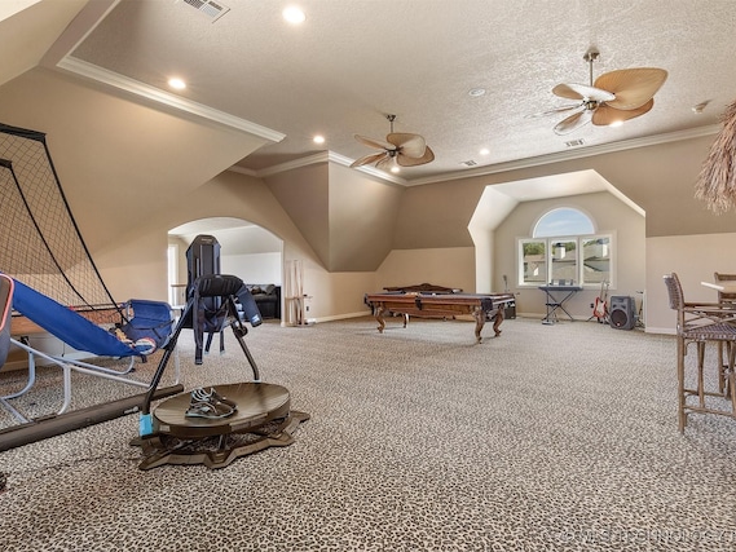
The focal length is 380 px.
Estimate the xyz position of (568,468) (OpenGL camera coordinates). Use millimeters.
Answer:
(1179, -1131, -2193)

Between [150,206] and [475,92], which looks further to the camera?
[150,206]

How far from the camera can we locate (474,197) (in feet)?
28.2

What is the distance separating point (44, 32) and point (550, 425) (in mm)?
4761

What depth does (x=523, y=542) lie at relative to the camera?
5.29 feet

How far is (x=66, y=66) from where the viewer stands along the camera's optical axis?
12.7 ft

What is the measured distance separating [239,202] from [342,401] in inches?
225

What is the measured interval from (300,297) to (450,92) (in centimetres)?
567

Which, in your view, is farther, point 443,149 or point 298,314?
point 298,314

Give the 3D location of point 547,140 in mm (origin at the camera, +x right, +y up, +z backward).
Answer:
(3066, 2313, -6374)

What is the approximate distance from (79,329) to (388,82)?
3870mm

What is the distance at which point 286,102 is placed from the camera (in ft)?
16.4

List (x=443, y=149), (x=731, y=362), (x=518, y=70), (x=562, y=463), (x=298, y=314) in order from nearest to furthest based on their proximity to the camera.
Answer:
1. (x=562, y=463)
2. (x=731, y=362)
3. (x=518, y=70)
4. (x=443, y=149)
5. (x=298, y=314)

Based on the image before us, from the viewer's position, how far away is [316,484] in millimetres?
2127

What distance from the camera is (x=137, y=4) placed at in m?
3.17

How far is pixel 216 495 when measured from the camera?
2063 millimetres

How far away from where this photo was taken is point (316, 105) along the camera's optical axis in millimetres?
5068

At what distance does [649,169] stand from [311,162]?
5.99 meters

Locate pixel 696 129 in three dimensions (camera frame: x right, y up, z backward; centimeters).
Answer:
(507, 226, -567)

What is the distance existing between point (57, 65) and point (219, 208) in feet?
12.5

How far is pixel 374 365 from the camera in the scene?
4.87m

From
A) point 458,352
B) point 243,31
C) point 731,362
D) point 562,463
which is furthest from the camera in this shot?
point 458,352

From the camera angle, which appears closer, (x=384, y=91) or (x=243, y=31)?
(x=243, y=31)
